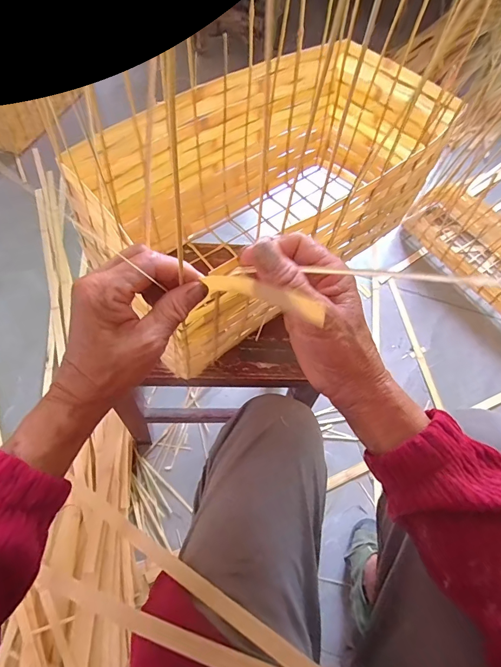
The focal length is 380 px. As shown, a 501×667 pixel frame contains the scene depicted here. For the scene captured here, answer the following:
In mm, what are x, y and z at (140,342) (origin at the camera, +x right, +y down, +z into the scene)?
(-76, 7, 262)

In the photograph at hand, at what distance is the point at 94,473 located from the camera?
2.388ft

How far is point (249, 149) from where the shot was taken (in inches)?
20.89

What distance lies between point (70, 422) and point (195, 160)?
0.362 m

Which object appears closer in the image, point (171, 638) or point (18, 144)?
point (171, 638)

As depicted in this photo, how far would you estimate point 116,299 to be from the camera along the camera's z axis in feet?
0.841

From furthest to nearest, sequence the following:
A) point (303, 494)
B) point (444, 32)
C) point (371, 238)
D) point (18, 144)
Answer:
point (444, 32)
point (18, 144)
point (371, 238)
point (303, 494)

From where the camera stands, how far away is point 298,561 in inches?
13.77

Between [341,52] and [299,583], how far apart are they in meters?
0.623

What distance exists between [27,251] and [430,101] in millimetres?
1035

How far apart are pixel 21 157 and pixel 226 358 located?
1110 mm

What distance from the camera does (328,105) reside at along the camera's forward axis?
55.8 cm

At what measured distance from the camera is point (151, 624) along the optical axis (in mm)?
308

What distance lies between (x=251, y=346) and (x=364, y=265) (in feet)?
2.188

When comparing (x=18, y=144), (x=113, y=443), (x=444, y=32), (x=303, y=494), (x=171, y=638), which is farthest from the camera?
(x=444, y=32)

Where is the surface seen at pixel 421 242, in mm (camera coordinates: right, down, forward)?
(475, -252, 1050)

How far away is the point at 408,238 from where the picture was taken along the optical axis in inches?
42.62

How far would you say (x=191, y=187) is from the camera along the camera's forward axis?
505mm

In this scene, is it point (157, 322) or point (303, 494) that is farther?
point (303, 494)

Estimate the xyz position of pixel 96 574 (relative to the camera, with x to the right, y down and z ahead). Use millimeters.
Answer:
(-263, 413, 648)

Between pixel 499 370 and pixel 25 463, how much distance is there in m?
0.980

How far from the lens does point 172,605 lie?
0.314 m
